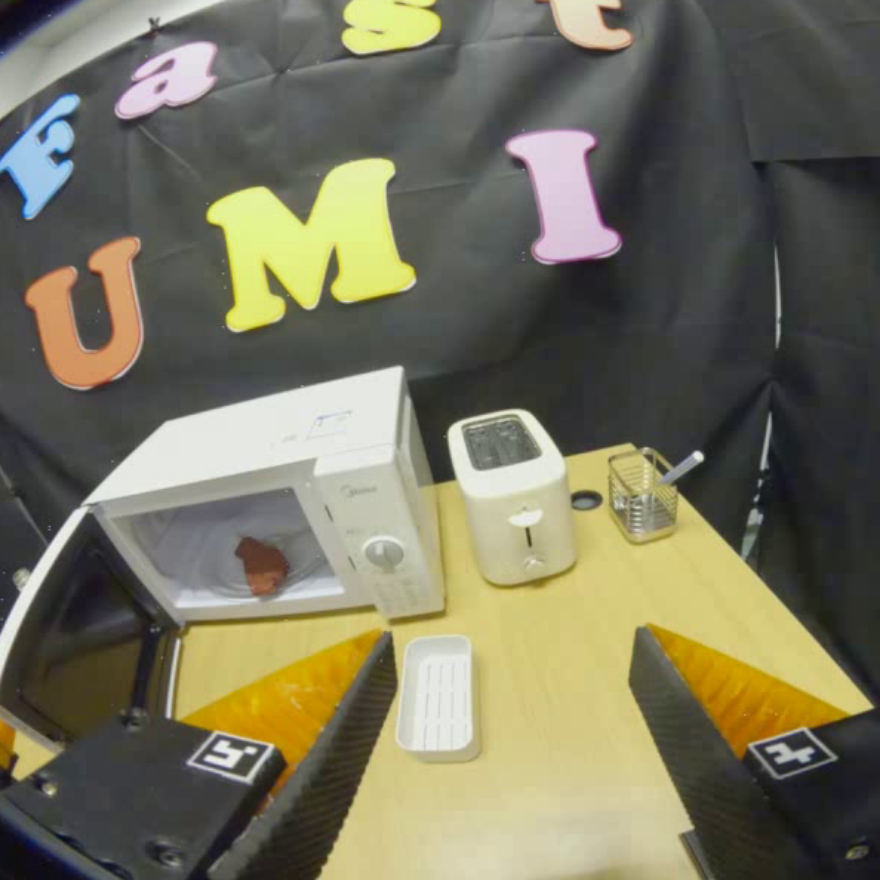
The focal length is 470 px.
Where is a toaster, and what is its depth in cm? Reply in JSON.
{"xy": [514, 494], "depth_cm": 50.1}
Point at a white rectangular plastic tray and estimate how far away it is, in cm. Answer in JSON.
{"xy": [437, 694], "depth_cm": 42.0}
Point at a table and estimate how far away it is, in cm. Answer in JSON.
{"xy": [563, 784], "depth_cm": 31.1}
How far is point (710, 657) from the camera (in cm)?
11.0
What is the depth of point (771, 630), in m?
0.41
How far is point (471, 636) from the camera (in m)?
0.50
